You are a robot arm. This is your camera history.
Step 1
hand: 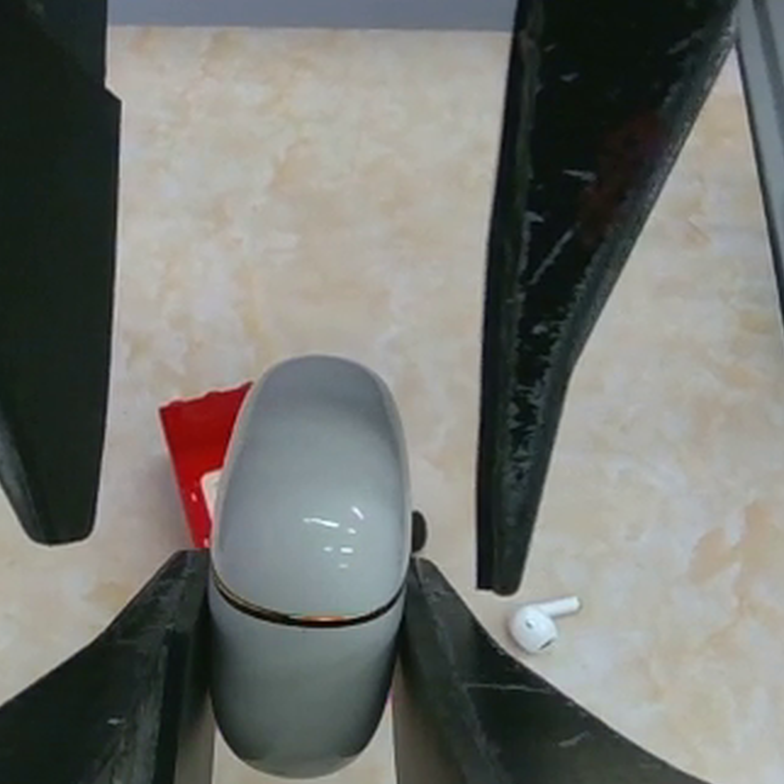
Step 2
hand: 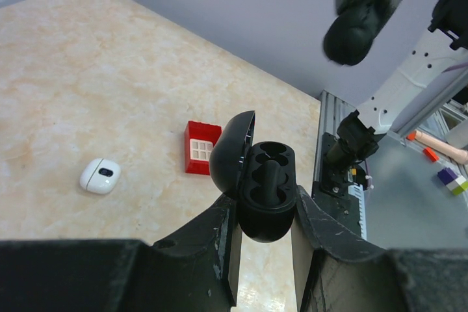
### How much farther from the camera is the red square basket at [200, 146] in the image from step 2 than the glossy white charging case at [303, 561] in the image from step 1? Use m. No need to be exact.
0.42

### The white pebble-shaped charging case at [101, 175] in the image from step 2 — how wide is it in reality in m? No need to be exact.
0.05

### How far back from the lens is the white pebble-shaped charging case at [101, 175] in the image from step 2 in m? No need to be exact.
0.39

